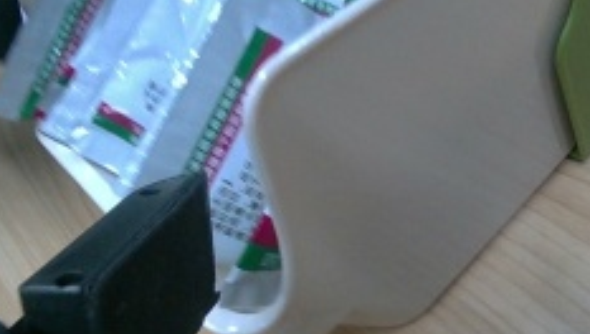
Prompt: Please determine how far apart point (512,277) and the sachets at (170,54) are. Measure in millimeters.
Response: 126 millimeters.

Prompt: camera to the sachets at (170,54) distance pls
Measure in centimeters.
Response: 16.2 centimeters.

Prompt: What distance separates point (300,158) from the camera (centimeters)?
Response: 10.2 centimeters.

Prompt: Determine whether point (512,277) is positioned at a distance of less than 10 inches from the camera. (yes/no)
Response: Yes.

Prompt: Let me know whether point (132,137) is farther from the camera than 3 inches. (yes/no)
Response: Yes.

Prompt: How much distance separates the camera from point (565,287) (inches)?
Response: 6.5 inches.

